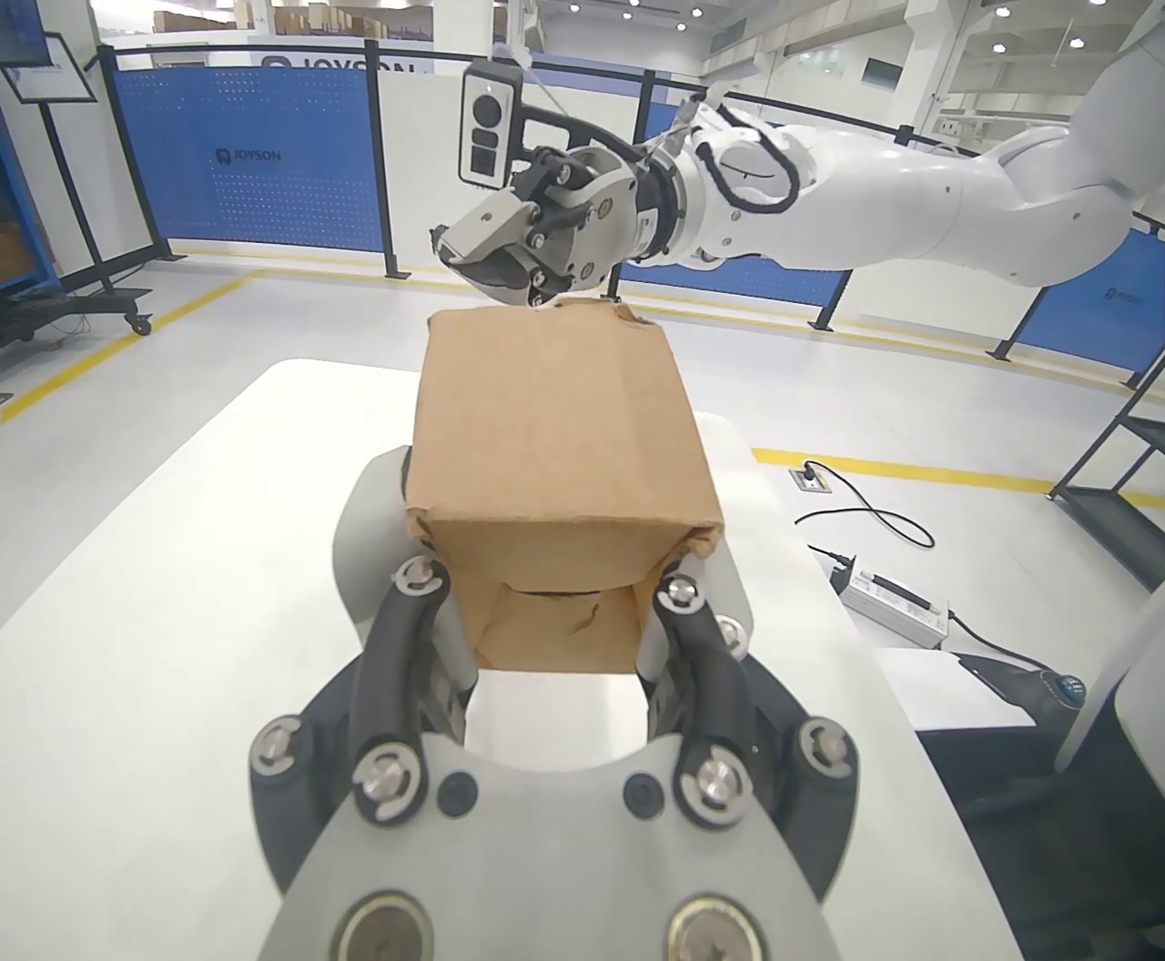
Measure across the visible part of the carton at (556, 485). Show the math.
Physical span: about 6.9 cm
Opposite edges: (406, 485), (713, 485)
Span in the image = 713 - 406 = 307 px
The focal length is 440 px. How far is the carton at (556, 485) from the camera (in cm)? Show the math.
Distance = focal length * physical span / span in the image = 440 * 6.9 / 307 = 9.9 cm
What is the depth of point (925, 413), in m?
2.085
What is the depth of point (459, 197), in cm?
248.3
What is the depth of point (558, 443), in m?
0.103
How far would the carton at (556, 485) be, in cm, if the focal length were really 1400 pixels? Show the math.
Distance = focal length * physical span / span in the image = 1400 * 6.9 / 307 = 31.5 cm
